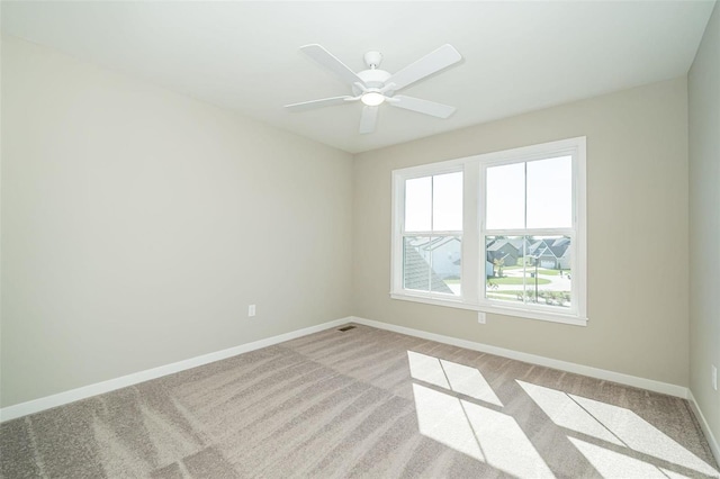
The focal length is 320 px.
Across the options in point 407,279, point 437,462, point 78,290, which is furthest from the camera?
point 407,279

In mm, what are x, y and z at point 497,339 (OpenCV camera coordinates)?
(1511, 1092, 3467)

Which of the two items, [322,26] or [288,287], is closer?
[322,26]

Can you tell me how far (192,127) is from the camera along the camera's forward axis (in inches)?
121

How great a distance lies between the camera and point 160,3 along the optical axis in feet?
6.18

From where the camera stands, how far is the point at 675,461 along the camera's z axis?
1.78 metres

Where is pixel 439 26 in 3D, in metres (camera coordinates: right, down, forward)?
(0.51, -1.37, 2.04)

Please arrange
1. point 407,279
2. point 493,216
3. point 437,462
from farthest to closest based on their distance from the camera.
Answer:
1. point 407,279
2. point 493,216
3. point 437,462

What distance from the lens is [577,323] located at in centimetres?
298

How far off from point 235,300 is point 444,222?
2657 mm

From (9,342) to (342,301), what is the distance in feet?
11.0

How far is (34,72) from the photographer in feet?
7.34

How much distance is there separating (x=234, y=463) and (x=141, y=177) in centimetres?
238

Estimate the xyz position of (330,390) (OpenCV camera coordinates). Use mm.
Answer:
(-244, 1239, 2590)

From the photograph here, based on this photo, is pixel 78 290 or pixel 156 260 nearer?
pixel 78 290

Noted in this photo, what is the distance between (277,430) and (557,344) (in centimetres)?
269

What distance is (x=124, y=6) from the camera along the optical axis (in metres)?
1.90

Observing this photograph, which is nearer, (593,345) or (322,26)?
(322,26)

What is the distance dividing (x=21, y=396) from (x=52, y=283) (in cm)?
77

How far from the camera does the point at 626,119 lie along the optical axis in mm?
2783

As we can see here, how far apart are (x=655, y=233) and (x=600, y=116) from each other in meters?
1.14

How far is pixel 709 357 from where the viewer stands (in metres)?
1.96

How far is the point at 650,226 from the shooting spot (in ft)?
8.73
